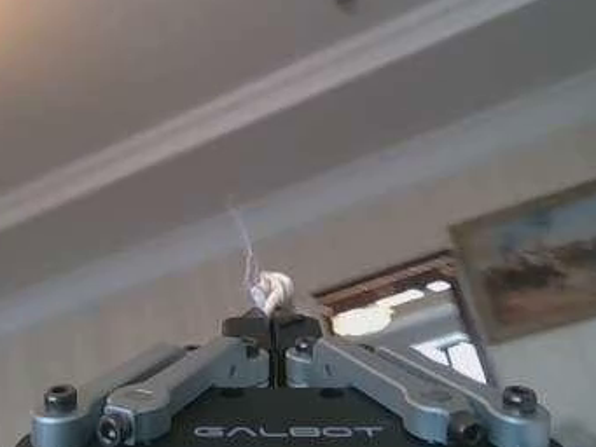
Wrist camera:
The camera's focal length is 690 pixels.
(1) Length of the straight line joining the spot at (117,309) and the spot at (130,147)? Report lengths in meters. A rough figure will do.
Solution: 1.4
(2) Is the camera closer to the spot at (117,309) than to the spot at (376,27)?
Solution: No.
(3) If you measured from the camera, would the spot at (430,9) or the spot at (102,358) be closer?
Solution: spot at (430,9)
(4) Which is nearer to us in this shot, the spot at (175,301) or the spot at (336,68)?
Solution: spot at (336,68)
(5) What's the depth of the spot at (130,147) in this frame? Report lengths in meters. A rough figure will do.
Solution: 3.1
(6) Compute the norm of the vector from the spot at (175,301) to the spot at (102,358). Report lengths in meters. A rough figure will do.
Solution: 0.6
